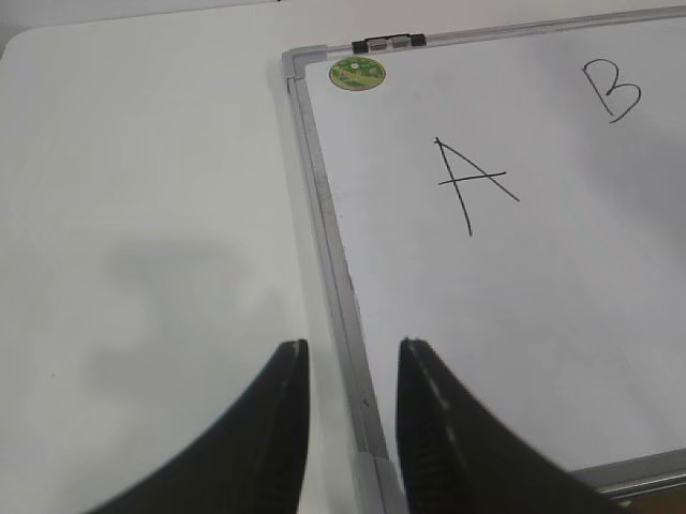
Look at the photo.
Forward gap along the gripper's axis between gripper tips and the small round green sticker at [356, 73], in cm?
44.3 centimetres

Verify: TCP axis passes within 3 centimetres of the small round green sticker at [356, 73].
no

